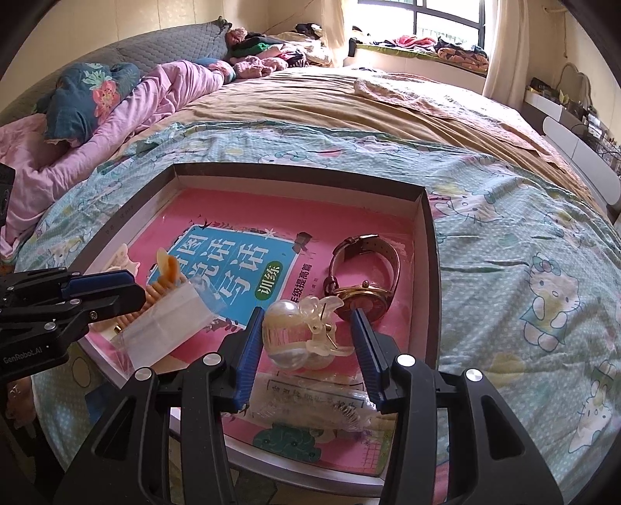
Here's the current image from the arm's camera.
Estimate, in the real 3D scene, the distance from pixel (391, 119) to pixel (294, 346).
That's roughly 501 mm.
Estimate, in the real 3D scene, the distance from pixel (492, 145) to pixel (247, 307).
That's roughly 557 mm.
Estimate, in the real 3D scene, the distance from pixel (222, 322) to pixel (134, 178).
That's roughly 372 mm.
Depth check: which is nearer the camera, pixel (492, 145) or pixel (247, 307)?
Pixel (247, 307), I think.
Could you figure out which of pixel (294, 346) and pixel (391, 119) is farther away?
It would be pixel (391, 119).
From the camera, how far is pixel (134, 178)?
338 mm or so.
